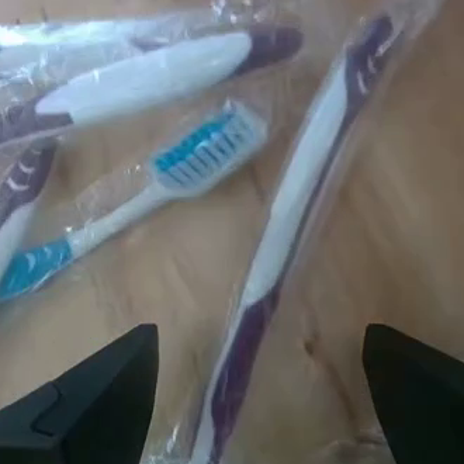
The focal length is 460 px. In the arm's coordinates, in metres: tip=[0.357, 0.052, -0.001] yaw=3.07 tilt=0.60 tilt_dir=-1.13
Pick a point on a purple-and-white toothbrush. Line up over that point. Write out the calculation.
Purple-and-white toothbrush: at (298, 224)
Spot straight below the gripper: (270, 336)
Gap right in the picture: about 0.007 m
Gap up in the picture: about 0.028 m
Picture right, in the arm's axes = (cos(yaw), sin(yaw)) = (cos(3.07), sin(3.07)) = (-0.997, 0.072)
Picture up, in the arm's axes = (-sin(yaw), cos(yaw)) = (-0.072, -0.997)
Move = gap right * picture right + gap up * picture up = 0.007 * (-0.997, 0.072) + 0.028 * (-0.072, -0.997) = (-0.009, -0.027) m
New position = tip + move = (0.357, 0.052) + (-0.009, -0.027) = (0.348, 0.025) m
Length of the move = sqrt((-0.009)^2 + (-0.027)^2) = 0.028 m
Lined up before moving (within 0.02 m)? 0.028 >= 0.02, so no
